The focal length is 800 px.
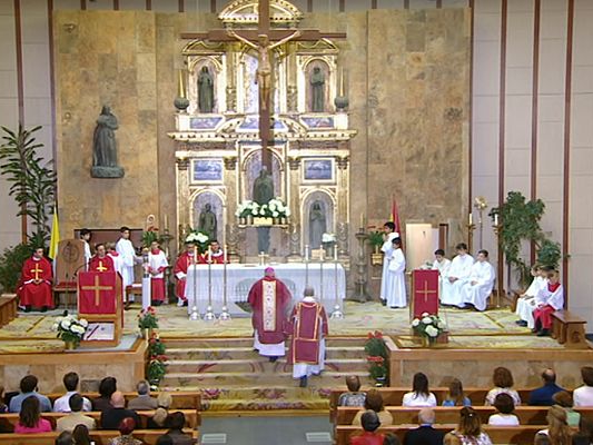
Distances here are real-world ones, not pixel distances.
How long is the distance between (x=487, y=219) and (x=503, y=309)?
2472mm

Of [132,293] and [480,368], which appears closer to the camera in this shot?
[480,368]

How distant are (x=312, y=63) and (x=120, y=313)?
7192 mm

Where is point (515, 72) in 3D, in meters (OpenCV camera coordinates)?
(4.58, -3.13, 17.00)

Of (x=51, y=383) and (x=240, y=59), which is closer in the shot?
(x=51, y=383)

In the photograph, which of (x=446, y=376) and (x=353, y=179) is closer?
(x=446, y=376)

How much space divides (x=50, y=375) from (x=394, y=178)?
8.37 meters

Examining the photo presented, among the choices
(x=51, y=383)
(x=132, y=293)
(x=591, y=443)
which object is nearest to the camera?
(x=591, y=443)

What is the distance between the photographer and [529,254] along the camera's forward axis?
17.2 metres

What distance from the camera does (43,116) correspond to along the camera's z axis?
16.5 m

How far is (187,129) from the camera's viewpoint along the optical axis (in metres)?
16.3

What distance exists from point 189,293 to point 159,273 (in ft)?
5.00

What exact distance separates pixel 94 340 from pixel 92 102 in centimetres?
620

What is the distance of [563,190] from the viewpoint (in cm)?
1708

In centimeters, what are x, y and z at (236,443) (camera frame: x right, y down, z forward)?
(-75, 277, 1003)

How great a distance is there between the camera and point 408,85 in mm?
16642

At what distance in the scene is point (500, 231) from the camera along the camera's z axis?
16262 mm

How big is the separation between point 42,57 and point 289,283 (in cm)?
715

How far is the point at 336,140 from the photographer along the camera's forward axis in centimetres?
1645

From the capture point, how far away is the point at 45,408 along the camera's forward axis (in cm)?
881

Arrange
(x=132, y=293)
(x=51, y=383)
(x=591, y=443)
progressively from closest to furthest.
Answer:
1. (x=591, y=443)
2. (x=51, y=383)
3. (x=132, y=293)

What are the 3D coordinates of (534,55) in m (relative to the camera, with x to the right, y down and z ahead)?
(4.96, -3.50, 16.97)

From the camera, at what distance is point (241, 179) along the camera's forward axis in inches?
648
